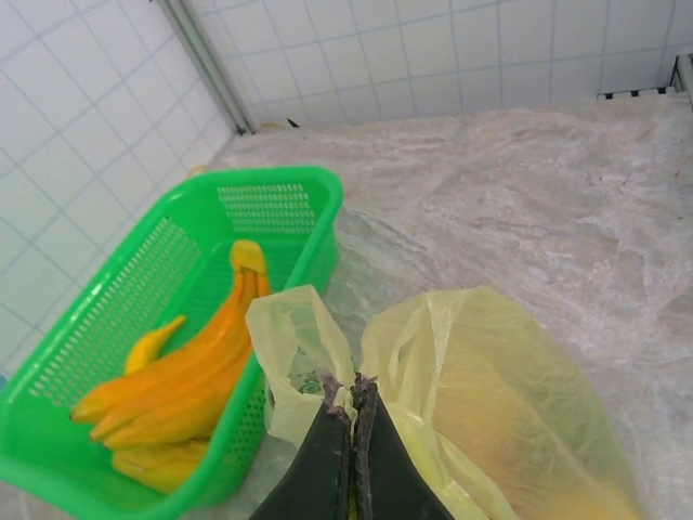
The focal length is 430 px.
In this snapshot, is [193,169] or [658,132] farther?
[193,169]

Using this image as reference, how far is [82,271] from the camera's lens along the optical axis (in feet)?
2.003

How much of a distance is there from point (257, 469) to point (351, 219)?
31.0cm

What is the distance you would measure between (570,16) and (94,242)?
0.738 m

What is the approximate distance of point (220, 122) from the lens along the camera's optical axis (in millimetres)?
846

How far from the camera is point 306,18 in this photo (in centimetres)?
67.8

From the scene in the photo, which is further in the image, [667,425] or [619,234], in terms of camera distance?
[619,234]

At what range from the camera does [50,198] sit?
566 millimetres

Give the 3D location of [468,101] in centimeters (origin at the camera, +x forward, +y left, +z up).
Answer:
(69.7, -20.3, 26.5)

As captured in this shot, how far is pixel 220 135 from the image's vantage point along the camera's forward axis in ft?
2.781

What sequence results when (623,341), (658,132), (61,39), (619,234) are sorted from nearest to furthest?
(623,341) → (619,234) → (658,132) → (61,39)

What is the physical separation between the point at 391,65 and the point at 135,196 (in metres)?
0.468

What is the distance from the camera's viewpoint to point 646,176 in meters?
0.447

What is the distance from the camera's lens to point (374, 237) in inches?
20.36

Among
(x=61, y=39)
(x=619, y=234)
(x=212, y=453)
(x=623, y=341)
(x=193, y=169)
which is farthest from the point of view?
(x=193, y=169)

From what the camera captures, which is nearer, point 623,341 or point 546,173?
point 623,341

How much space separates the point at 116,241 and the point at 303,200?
0.344 m

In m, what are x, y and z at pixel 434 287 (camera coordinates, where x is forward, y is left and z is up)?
(0.439, -0.092, -0.026)

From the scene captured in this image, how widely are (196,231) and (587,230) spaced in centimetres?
46.7

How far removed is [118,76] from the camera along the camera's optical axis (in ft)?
2.118

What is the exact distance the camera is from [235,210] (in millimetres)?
561

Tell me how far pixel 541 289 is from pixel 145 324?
44.1 centimetres

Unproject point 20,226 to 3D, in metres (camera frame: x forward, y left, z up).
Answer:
(0.535, 0.415, 0.045)
